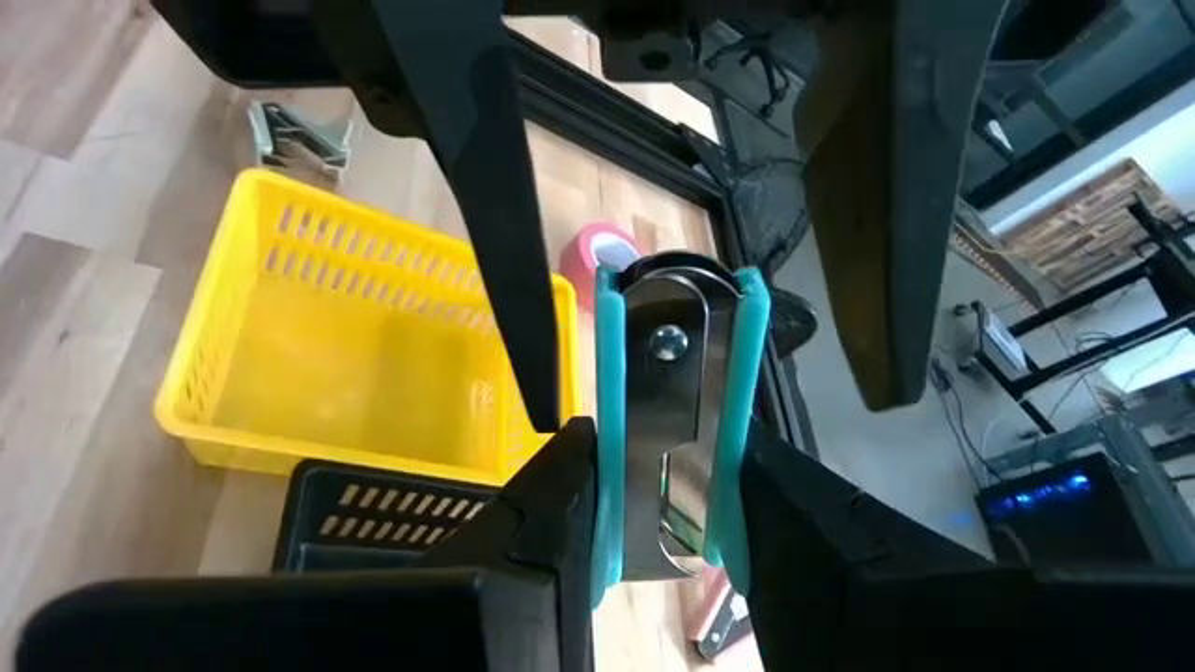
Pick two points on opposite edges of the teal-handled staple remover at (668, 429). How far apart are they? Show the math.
Actual span ≈ 2.1 cm
Opposite edges: (599, 429), (746, 430)
Span in pixels = √((746 − 599)² + (430 − 429)²) = 147 px
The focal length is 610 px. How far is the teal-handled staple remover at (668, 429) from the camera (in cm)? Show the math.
Depth = focal length × actual span / span in pixels = 610 × 2.1 / 147 = 8.7 cm
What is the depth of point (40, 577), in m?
0.185
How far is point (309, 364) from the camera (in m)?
0.268
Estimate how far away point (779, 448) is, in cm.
9.0
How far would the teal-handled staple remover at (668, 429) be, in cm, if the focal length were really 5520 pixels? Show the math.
Depth = focal length × actual span / span in pixels = 5520 × 2.1 / 147 = 78.9 cm
